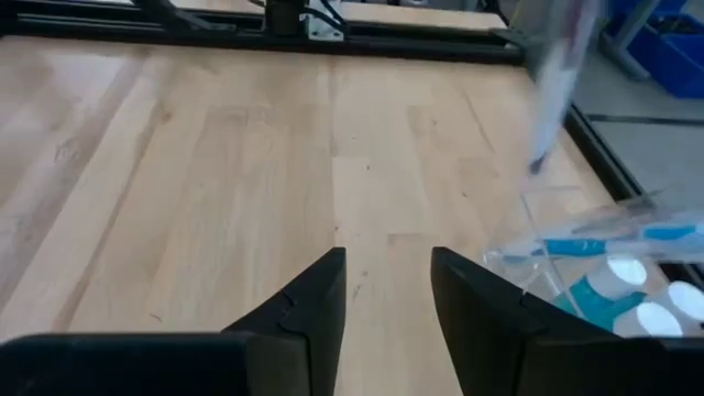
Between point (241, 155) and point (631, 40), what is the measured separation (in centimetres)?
310.8

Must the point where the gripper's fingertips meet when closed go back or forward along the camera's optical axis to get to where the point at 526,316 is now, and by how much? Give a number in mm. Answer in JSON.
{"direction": "back", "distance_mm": 46}

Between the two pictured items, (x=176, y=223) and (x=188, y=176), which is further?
(x=188, y=176)

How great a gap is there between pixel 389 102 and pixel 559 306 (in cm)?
30.8

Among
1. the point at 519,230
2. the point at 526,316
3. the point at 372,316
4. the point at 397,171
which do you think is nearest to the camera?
the point at 526,316

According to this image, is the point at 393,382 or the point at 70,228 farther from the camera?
the point at 70,228

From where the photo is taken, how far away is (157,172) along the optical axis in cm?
33.9

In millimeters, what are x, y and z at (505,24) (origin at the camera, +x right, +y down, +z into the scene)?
(265, -305, 613)

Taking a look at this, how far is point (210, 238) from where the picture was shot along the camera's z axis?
30.0 centimetres

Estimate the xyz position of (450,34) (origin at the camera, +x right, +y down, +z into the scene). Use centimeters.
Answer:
(15.2, -25.8, 55.1)

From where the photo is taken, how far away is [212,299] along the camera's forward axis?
26.6cm

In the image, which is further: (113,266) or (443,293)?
(113,266)

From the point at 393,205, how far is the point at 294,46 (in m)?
0.294

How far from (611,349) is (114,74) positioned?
20.93 inches

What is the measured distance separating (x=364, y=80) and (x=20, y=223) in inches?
15.25

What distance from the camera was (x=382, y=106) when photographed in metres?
0.443

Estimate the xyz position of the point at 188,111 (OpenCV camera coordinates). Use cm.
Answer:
(-18.6, -10.0, 39.9)

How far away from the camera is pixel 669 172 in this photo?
1.768 metres

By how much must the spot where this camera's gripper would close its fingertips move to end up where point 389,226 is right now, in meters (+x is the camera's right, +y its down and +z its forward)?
(0.023, 0.005, 0.218)

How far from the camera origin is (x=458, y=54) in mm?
524

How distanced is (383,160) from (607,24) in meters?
3.062

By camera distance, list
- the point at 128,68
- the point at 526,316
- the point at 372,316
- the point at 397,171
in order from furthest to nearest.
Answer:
the point at 128,68 > the point at 397,171 > the point at 372,316 > the point at 526,316

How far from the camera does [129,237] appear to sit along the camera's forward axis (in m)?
0.292

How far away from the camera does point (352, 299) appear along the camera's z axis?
0.913 ft

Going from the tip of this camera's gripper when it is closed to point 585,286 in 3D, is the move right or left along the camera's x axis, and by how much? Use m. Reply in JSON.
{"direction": "right", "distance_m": 0.125}

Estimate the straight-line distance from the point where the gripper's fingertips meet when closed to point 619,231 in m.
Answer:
0.174

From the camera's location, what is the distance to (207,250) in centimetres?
29.3
